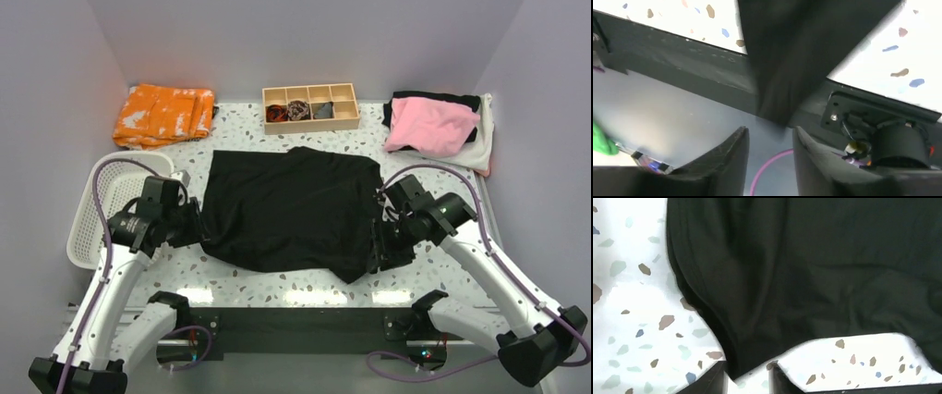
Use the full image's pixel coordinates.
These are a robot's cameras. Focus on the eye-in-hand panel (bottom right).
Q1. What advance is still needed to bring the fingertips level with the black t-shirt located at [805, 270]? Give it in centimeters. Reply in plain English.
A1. The black t-shirt located at [805, 270] lies ahead of the gripper tips, along the gripper axis, by 16.7 cm.

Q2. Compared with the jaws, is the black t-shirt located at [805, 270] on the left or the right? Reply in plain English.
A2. Relative to the gripper, the black t-shirt located at [805, 270] is on the right.

